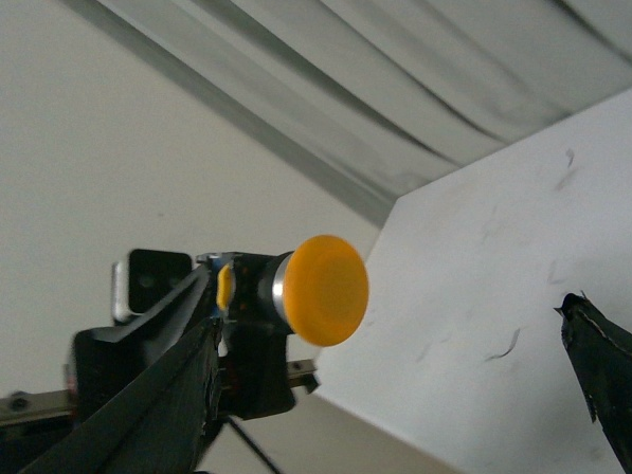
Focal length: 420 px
Question: Point to the cap, then give the depth in cm.
Answer: [329, 289], 14.1 centimetres

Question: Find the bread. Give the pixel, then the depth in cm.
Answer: Not found

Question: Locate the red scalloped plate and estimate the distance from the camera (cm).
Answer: Not in view

